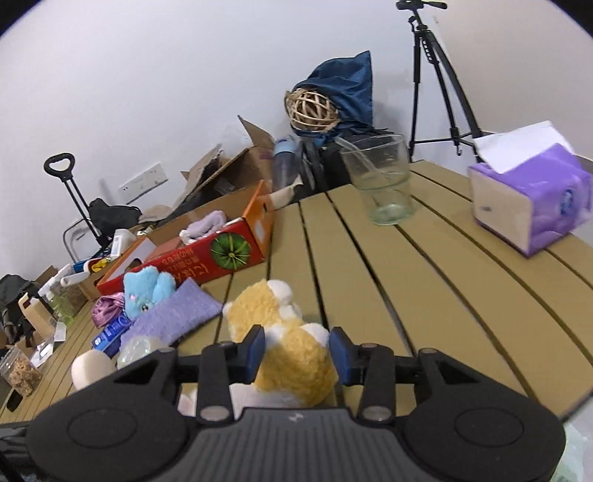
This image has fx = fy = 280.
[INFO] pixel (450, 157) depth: 107.6 cm
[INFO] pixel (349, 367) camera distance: 9.4 cm
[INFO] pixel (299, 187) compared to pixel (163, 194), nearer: pixel (299, 187)
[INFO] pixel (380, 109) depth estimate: 97.0 cm
